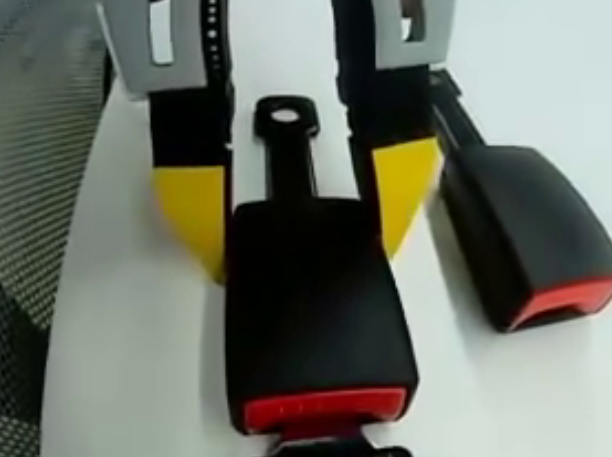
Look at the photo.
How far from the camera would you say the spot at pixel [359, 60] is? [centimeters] 12.8 centimeters.
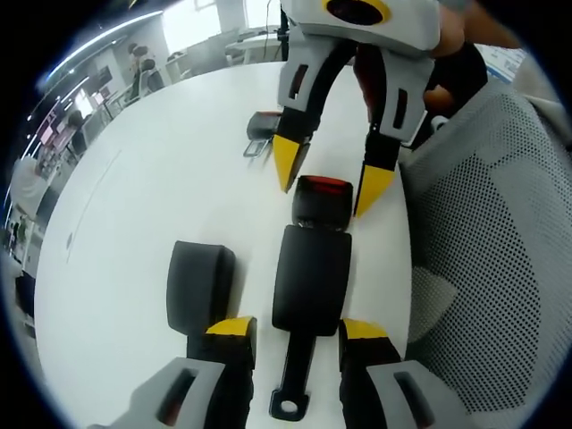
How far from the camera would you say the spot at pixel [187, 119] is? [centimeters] 27.6 centimeters.
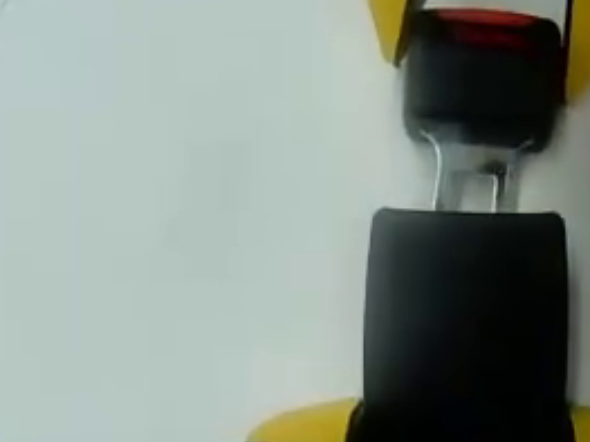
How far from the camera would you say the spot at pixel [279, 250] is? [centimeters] 15.3 centimeters.
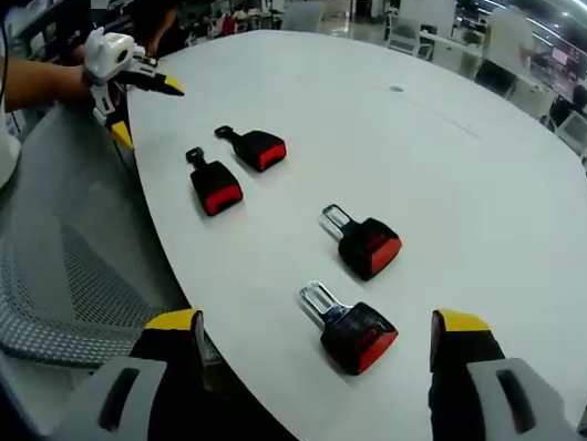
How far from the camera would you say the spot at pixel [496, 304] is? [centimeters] 18.7 centimeters.
